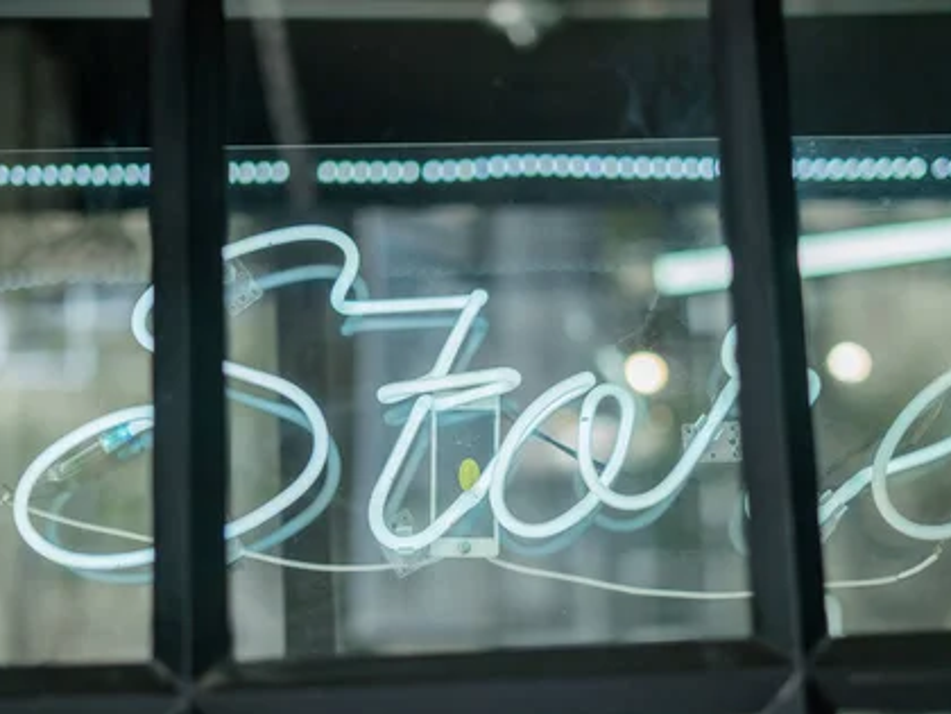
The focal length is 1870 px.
The camera is separated from the electrical wire near (499, 563) by 1.2 metres.
